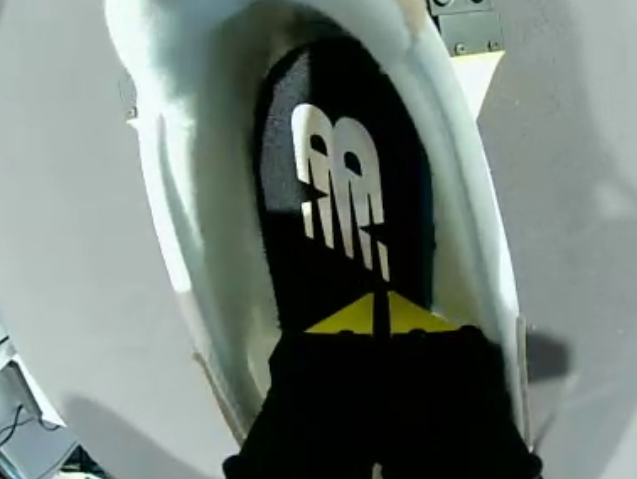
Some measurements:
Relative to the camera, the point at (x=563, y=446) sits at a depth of 195 mm.
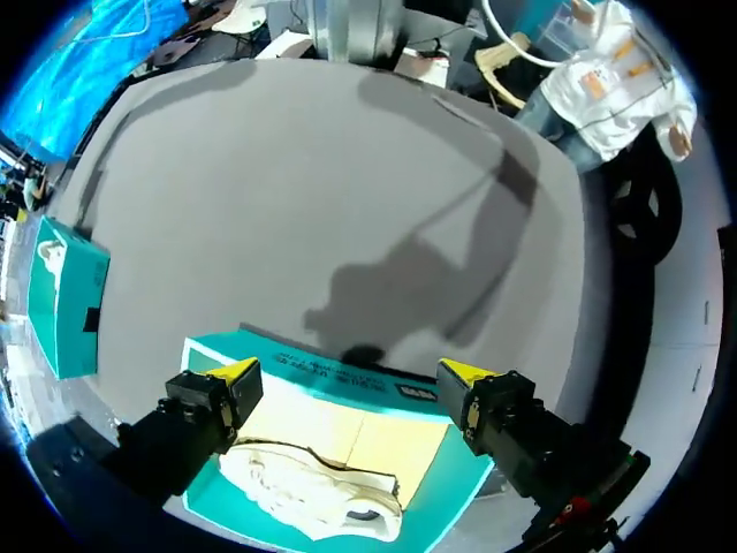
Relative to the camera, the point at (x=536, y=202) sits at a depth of 398 mm.
